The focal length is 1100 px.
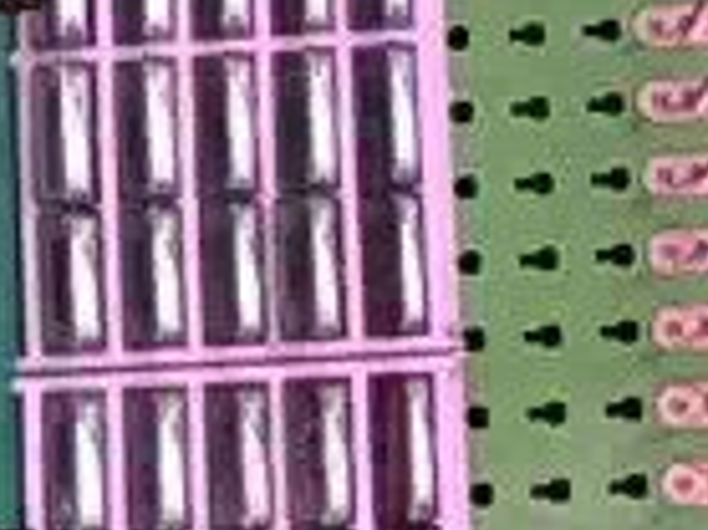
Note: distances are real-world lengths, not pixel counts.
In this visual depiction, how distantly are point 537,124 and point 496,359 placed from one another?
155 mm

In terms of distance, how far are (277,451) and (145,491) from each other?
72 millimetres

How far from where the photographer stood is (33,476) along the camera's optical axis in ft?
1.933

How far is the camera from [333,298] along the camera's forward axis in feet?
1.850

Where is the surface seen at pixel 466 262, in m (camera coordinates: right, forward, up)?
(0.076, 0.728, 0.002)

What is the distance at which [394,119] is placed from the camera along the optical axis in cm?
57.0

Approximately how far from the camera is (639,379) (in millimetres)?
692

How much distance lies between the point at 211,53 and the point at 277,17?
0.129ft

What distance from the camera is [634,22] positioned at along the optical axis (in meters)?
0.707

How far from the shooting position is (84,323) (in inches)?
23.17

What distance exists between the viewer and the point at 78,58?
600 mm

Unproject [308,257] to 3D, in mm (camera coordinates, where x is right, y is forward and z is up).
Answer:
(-21, 577, 4)

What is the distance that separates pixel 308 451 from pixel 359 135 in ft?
0.543

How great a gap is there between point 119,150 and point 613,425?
0.343 m

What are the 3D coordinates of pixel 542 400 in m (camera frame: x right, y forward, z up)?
(0.122, 0.700, -0.087)

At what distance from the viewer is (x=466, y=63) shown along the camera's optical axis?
28.45 inches

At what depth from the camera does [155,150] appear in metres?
0.588

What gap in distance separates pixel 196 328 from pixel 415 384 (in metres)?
0.117
